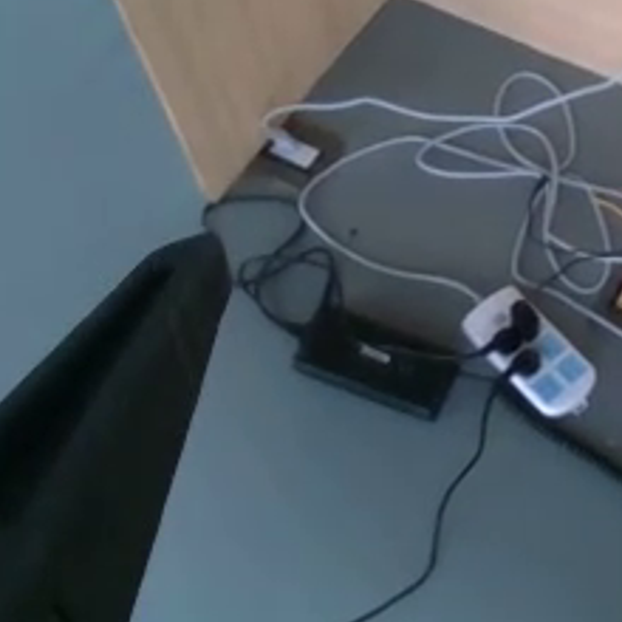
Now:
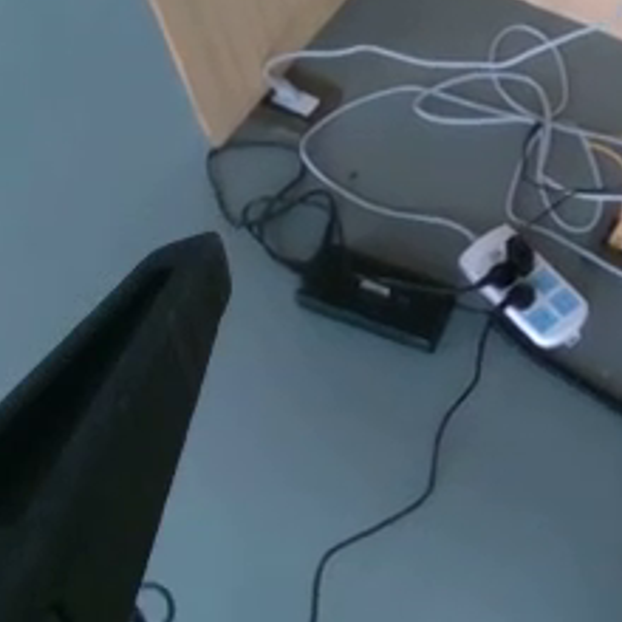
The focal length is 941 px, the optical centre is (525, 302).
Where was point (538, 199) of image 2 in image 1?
[546, 260]
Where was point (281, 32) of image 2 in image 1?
[279, 81]
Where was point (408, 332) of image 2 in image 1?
[408, 400]
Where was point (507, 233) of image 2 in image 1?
[513, 296]
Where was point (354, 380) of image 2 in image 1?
[353, 451]
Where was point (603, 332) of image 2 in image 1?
[610, 398]
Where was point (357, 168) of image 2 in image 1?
[358, 224]
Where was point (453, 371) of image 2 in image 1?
[456, 443]
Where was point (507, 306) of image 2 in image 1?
[512, 374]
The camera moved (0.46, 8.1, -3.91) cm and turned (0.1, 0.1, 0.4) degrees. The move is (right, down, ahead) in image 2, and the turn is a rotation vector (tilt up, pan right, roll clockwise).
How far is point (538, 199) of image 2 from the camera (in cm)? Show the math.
Match in image 1: (546, 260)
Lens distortion: small
Corrected for the turn = (546, 260) rotated by (-0.1, -0.1, -0.4) degrees = (544, 262)
Disparity in y = 262 - 199 = 63 px
Pixels from centre = 262 - 302 = -40 px
Depth = (focal length * move down - pixels from centre * move ahead) / disparity = (941 * 8.1 - (-40) * (-3.91)) / 63 = (7622.1 - 156.4) / 63 = 7465.7 / 63 = 118.5 cm
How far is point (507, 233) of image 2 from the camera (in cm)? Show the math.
Match in image 1: (513, 296)
Lens distortion: small
Corrected for the turn = (513, 296) rotated by (-0.1, -0.1, -0.4) degrees = (511, 298)
Disparity in y = 298 - 233 = 65 px
Pixels from centre = 298 - 302 = -4 px
Depth = (focal length * move down - pixels from centre * move ahead) / disparity = (941 * 8.1 - (-4) * (-3.91)) / 65 = (7622.1 - 15.64) / 65 = 7606.46 / 65 = 117.0 cm
